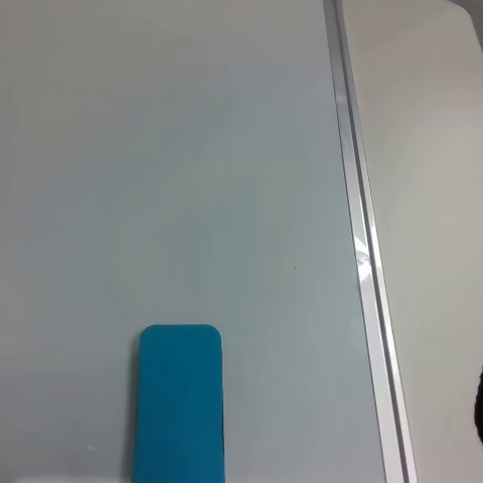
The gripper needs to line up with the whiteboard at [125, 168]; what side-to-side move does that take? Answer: left: 0.064 metres
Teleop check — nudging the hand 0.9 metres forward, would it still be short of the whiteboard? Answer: no
